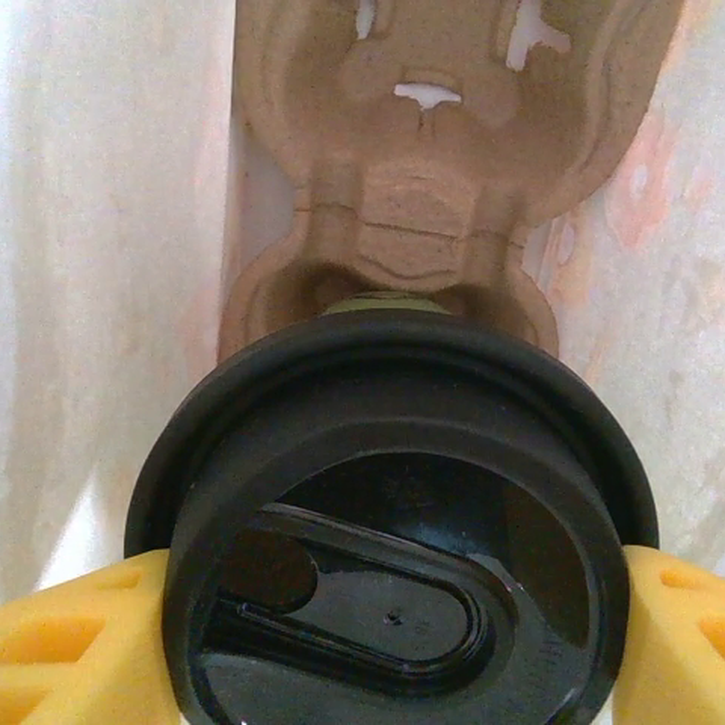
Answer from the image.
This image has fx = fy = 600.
<question>Give me the range from the camera to the takeout coffee @ x=393, y=529. (Unit: millimetres) Roughly is fine. Return JSON.</question>
<answer>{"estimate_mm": 80}</answer>
<question>For a straight-on approach to the takeout coffee @ x=393, y=529, what lateral and vertical repositioning does the gripper need first, in millimetres? Roughly is fine. Return JSON. Use signs: + is right and down.</question>
<answer>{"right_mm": 0, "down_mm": -17}</answer>
